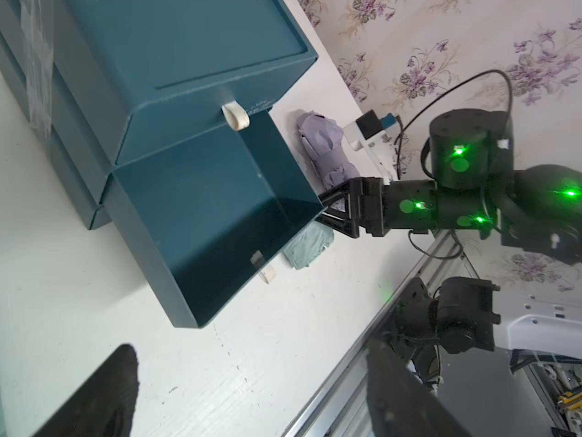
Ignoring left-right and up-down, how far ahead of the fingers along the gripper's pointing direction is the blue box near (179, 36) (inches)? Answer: The blue box near (179, 36) is 6.4 in ahead.
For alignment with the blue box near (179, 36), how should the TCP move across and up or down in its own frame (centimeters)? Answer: Go 5.2 cm left and 7.8 cm up.
